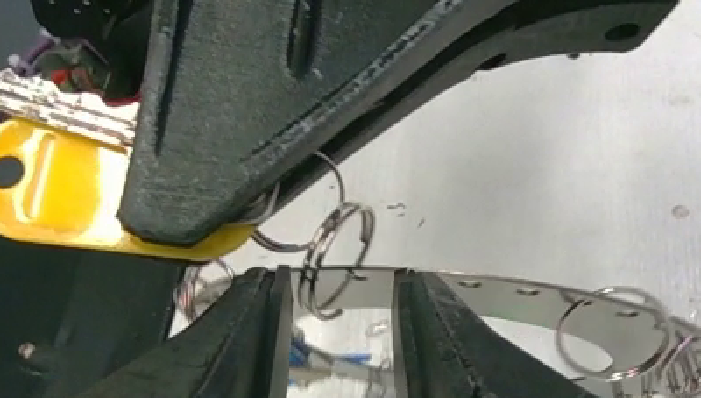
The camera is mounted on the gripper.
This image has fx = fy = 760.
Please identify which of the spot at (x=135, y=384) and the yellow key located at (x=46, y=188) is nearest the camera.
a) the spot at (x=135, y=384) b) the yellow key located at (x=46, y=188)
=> a
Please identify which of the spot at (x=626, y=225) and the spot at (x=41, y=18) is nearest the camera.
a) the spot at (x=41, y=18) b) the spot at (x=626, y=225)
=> b
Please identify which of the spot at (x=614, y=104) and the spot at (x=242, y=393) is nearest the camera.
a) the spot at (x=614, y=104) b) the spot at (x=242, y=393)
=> b
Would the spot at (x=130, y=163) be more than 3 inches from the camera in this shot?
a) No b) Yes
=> b
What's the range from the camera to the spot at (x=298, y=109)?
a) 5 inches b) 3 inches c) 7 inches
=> a
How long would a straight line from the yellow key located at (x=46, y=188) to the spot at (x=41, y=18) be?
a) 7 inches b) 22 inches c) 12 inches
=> c
